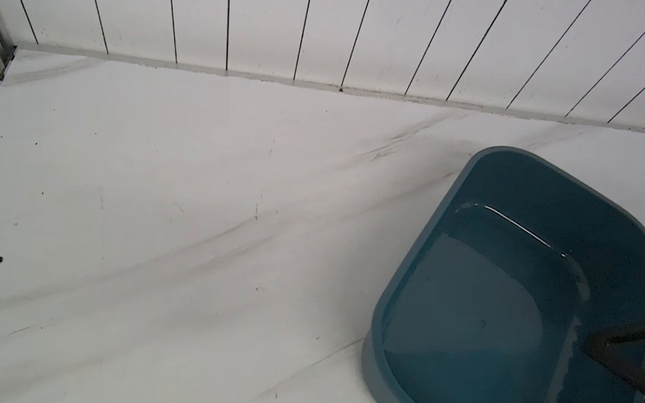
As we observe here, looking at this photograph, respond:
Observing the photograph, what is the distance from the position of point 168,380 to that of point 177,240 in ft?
0.351

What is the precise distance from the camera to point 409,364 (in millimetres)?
324

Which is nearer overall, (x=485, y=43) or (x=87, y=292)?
(x=87, y=292)

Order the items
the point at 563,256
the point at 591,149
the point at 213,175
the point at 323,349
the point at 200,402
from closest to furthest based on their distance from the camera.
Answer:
the point at 200,402 → the point at 323,349 → the point at 213,175 → the point at 563,256 → the point at 591,149

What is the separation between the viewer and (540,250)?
0.419 meters

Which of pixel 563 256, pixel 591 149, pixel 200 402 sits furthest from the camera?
pixel 591 149

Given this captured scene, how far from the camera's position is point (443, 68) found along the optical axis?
0.491 m

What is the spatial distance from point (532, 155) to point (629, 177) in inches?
7.54

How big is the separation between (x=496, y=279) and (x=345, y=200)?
0.147m

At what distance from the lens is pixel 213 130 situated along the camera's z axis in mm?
398

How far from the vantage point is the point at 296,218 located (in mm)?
370

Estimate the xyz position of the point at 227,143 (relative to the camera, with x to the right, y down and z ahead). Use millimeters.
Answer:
(-93, -51, 395)

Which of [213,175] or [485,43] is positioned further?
[485,43]

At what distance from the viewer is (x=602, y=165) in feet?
1.658

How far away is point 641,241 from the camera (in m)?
0.365

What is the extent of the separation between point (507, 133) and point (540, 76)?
0.223 ft

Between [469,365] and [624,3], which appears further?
[624,3]

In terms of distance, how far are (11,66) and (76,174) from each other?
0.152 metres

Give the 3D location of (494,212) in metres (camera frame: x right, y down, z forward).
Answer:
(0.162, 0.013, 0.431)

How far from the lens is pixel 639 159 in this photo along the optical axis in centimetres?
52.5

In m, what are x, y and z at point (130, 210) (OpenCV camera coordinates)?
(-0.166, 0.008, 0.332)

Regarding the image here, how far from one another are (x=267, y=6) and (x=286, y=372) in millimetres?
324

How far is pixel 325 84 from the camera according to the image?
49.2 cm
